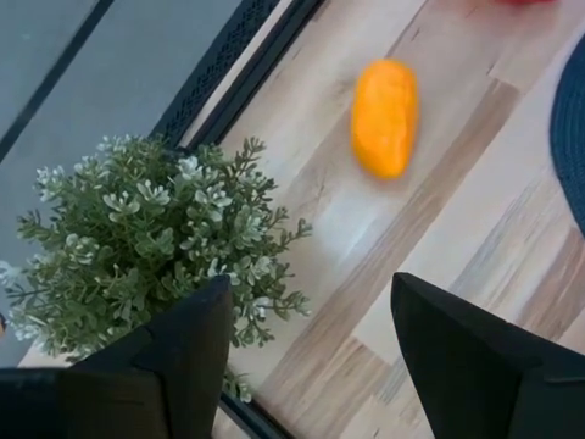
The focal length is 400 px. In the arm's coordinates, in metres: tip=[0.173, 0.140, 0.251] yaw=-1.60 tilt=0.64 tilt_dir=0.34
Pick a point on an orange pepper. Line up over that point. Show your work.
Orange pepper: pixel (385, 109)
Spot straight below the gripper: (363, 310)
Offset right in the picture ~ 0.031 m
Offset up in the picture ~ 0.167 m
Picture right, in the arm's axes = (cos(yaw), sin(yaw)) = (cos(-1.60), sin(-1.60)) = (-0.029, -1.000)
Picture up, in the arm's axes = (-sin(yaw), cos(yaw)) = (1.000, -0.029)
Move = offset right * picture right + offset up * picture up = 0.031 * (-0.029, -1.000) + 0.167 * (1.000, -0.029) = (0.166, -0.036) m
Goal = tip + move = (0.173, 0.140) + (0.166, -0.036) = (0.339, 0.104) m
Distance to move = sqrt(0.166**2 + (-0.036)**2) = 0.170 m
Already lined up (within 0.02 m)? 0.170 >= 0.02, so no
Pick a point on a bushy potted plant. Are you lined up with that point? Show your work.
Bushy potted plant: pixel (163, 221)
Spot straight below the gripper: (363, 310)
Offset right in the picture ~ -0.096 m
Offset up in the picture ~ 0.046 m
Picture right, in the arm's axes = (cos(yaw), sin(yaw)) = (cos(-1.60), sin(-1.60)) = (-0.029, -1.000)
Picture up, in the arm's axes = (-sin(yaw), cos(yaw)) = (1.000, -0.029)
Move = offset right * picture right + offset up * picture up = -0.096 * (-0.029, -1.000) + 0.046 * (1.000, -0.029) = (0.049, 0.095) m
Goal = tip + move = (0.173, 0.140) + (0.049, 0.095) = (0.222, 0.235) m
Distance to move = sqrt(0.049**2 + 0.095**2) = 0.107 m
Lined up (within 0.02 m)? 0.107 >= 0.02, so no
